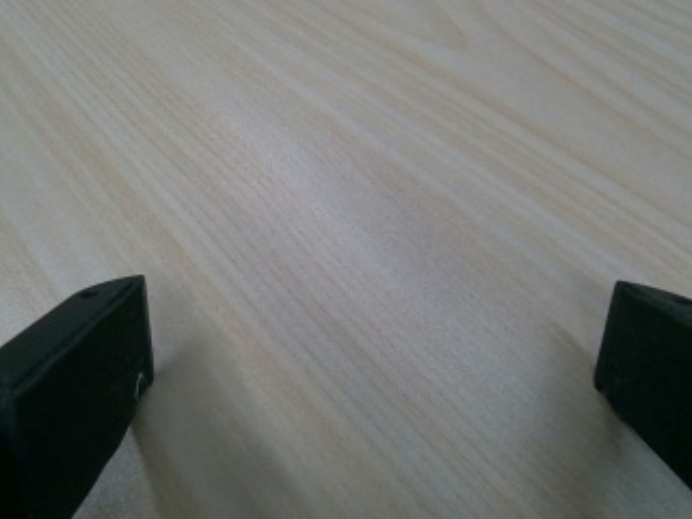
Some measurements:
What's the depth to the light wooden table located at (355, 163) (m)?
Somewhere near 0.123 meters.

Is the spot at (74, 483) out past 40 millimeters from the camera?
Yes.

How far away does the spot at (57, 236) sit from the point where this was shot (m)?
The camera is 0.111 meters from the spot at (57, 236).

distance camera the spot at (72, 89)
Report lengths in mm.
The camera is 134 millimeters from the spot at (72, 89).

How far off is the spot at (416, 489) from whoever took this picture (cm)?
The spot at (416, 489) sits about 8.8 centimeters away.

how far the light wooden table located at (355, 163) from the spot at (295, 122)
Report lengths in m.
roughly 0.022 meters

